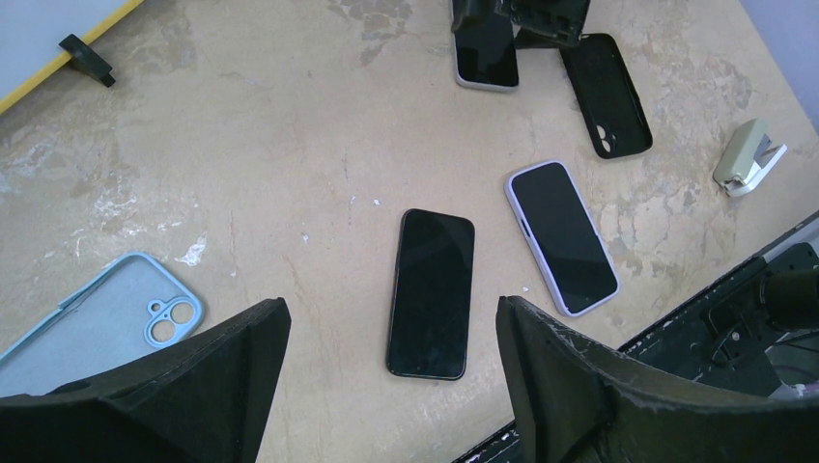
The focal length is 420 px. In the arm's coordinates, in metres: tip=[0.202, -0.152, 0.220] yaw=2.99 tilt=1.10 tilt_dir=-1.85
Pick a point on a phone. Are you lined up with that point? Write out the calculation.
Phone: at (436, 241)
Where the gripper would land if lowered vertically: (339, 326)
Error right in the picture ≈ 0.081 m
Error up in the picture ≈ 0.076 m
Picture right, in the arm's axes = (cos(yaw), sin(yaw)) = (cos(2.99), sin(2.99)) = (-0.989, 0.151)
Picture up, in the arm's axes = (-sin(yaw), cos(yaw)) = (-0.151, -0.989)
Move = error right × picture right + error up × picture up = 0.081 × (-0.989, 0.151) + 0.076 × (-0.151, -0.989) = (-0.092, -0.063) m
Goal = tip + move = (0.202, -0.152) + (-0.092, -0.063) = (0.110, -0.215) m
Distance to move = √((-0.092)² + (-0.063)²) = 0.112 m
Lined up (within 0.02 m)? 0.112 ≥ 0.02, so no
